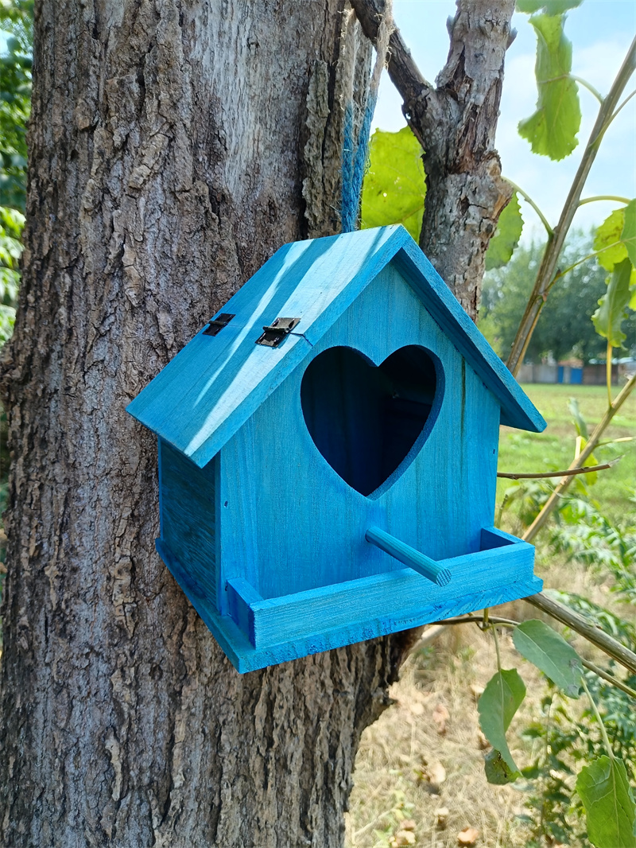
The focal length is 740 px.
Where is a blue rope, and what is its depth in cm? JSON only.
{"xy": [355, 162], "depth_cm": 40.7}
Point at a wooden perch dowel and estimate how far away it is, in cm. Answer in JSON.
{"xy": [409, 556], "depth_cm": 28.5}
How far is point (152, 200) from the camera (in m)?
0.371
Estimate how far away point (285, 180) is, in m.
0.395
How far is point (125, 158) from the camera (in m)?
0.370
